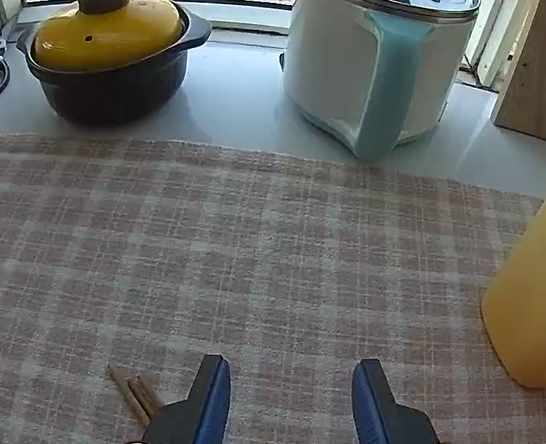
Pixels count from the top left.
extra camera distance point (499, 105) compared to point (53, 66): 0.11 meters
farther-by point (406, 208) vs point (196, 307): 0.07 meters
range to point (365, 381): 0.11 meters
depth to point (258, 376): 0.27 meters
